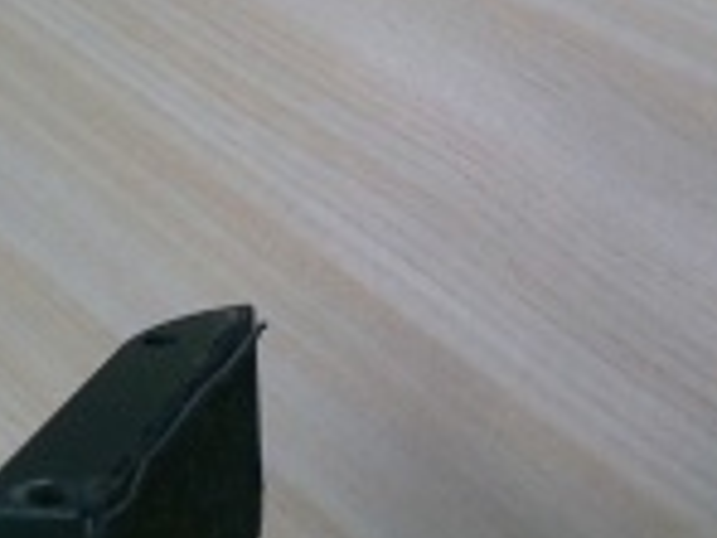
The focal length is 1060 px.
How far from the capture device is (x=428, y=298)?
150 mm

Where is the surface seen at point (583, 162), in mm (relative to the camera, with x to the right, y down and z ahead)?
(33, -16, 153)

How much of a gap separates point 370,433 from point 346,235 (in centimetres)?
3.1

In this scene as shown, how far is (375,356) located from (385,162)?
0.103 ft

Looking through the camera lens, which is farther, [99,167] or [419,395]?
[99,167]

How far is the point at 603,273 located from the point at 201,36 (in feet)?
0.267

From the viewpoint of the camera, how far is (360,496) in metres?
0.140

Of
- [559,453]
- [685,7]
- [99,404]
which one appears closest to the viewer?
[99,404]

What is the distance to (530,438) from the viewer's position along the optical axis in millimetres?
137

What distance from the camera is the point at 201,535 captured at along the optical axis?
8.1 cm

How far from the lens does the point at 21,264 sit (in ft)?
0.560

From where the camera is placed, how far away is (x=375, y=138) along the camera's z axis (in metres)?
0.164

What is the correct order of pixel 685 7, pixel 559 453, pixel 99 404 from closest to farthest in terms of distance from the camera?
pixel 99 404 → pixel 559 453 → pixel 685 7

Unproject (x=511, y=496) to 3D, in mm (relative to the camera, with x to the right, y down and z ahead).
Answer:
(20, 29, 134)

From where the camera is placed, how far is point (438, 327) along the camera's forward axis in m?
0.147

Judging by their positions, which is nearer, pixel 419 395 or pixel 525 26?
pixel 419 395

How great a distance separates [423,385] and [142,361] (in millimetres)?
63

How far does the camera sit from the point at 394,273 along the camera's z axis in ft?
0.501

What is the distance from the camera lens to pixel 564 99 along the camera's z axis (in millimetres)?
158

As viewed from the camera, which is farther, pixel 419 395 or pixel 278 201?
pixel 278 201

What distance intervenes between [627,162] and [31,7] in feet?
0.361

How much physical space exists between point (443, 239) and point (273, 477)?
0.041m

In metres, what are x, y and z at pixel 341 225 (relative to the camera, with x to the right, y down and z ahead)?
(-0.002, -0.006, 0.159)
